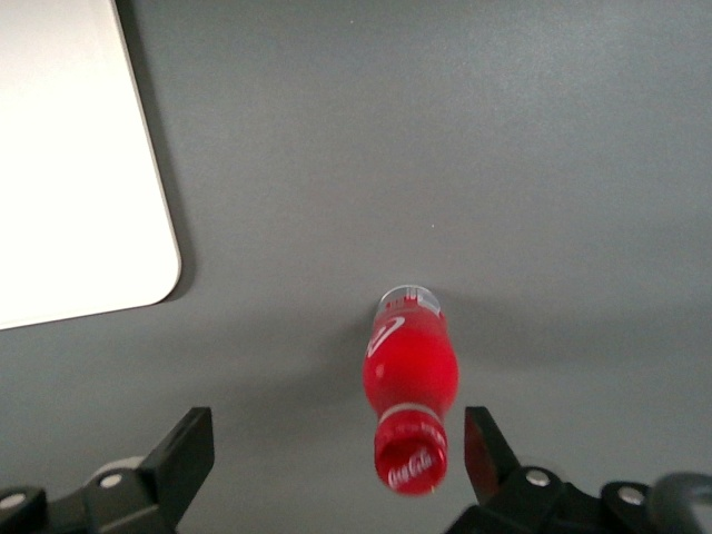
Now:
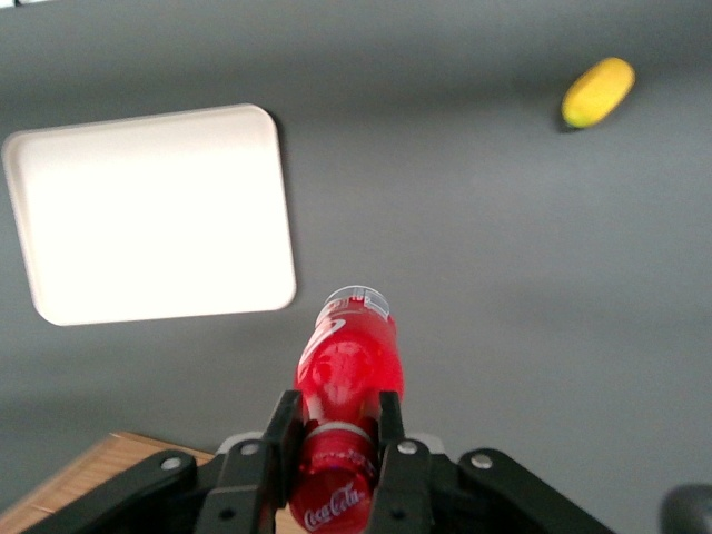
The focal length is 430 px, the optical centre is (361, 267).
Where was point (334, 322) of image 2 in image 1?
moved
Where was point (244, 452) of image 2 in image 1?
on the gripper
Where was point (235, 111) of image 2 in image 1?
out of view
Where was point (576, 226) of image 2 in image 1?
[668, 97]
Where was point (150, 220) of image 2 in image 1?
out of view
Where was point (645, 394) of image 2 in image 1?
out of view
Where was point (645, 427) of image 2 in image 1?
out of view
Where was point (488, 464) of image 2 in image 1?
on the gripper
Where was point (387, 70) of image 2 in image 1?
out of view
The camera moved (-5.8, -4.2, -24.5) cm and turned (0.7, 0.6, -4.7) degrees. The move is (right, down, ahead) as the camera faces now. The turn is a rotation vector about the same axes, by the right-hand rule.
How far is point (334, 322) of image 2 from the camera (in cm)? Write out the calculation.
Same point in image 1: it moved, so can't triangulate
Estimated depth: about 18.9 cm
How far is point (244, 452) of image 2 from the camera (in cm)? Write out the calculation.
Same point in image 1: it moves with the camera, so can't triangulate
Estimated depth: about 10.9 cm
